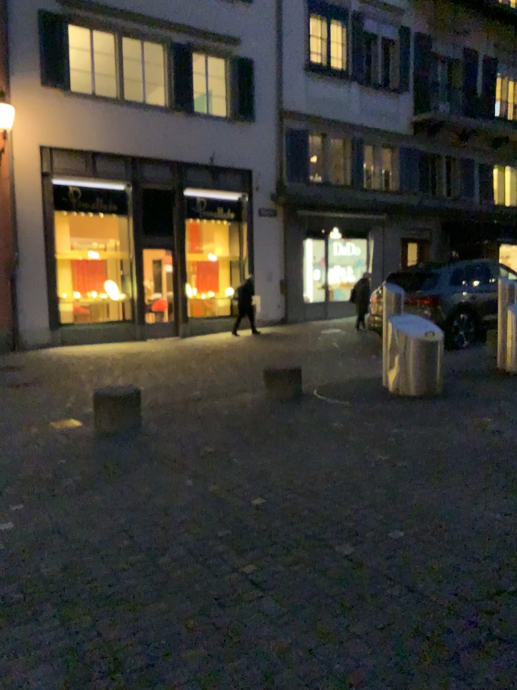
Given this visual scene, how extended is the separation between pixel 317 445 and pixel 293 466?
567 mm

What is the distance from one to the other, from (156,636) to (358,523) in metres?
1.38

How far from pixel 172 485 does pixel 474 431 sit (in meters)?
2.63

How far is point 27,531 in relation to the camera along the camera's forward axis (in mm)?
3344

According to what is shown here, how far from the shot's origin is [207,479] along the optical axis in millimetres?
4148

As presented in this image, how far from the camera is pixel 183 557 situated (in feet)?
9.59

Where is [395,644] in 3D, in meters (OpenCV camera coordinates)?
(0.52, 1.15, 2.16)

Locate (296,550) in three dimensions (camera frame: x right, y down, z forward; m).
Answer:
(0.20, 1.09, 2.96)

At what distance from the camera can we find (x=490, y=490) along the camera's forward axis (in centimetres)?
358

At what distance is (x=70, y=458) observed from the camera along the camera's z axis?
4.79 meters

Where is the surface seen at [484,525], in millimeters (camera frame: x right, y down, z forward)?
(1219, 1008, 3094)

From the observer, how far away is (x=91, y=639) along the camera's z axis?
2.26m

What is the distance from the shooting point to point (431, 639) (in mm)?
2178

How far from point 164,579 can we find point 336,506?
1223 mm

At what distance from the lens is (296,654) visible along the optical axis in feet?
6.93

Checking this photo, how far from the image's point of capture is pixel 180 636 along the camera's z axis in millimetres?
2254
